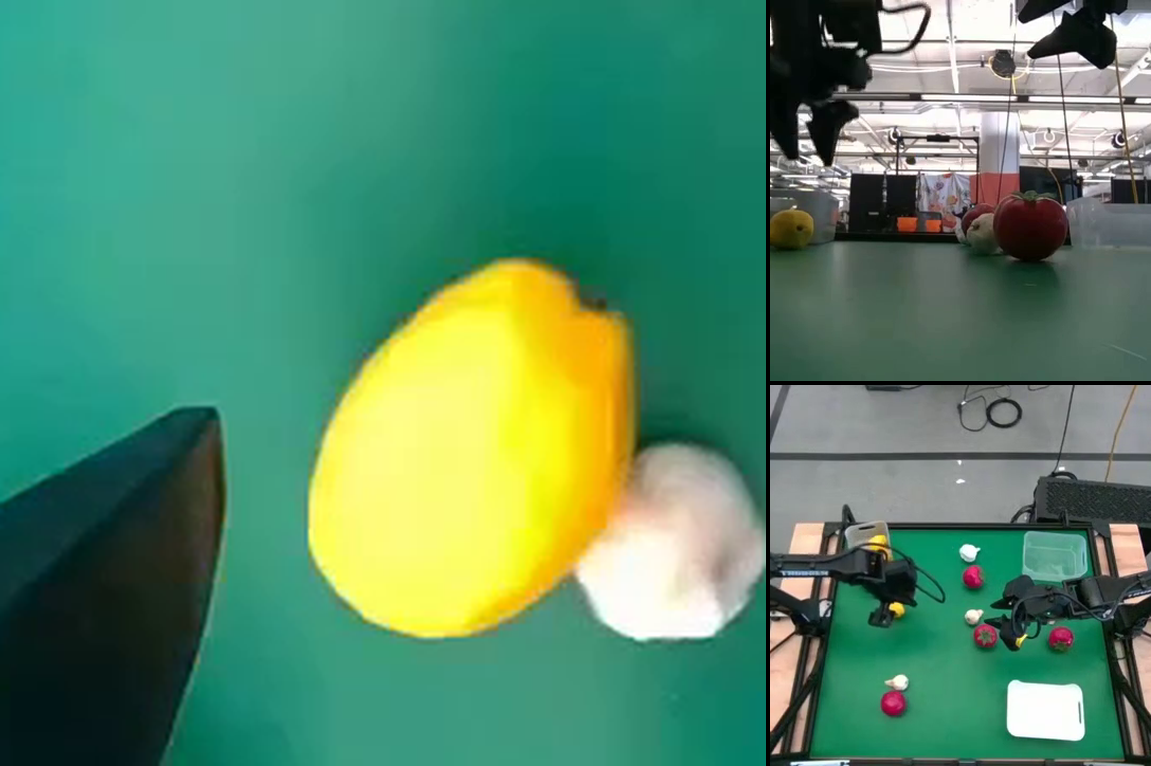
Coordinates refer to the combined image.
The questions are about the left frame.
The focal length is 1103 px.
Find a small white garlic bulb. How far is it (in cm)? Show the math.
Location: (669, 547)
Edges: (633, 638), (729, 463)
Size in pixels = √((729 − 633)² + (638 − 463)²) = 200 px
Actual size ≈ 3.7 cm
Depth = focal length × actual size / size in pixels = 1103 × 3.7 / 200 = 20.4 cm
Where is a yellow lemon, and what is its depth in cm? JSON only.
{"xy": [473, 448], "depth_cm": 17.7}
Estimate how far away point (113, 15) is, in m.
0.206
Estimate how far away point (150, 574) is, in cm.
8.5
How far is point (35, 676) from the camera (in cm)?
6.7
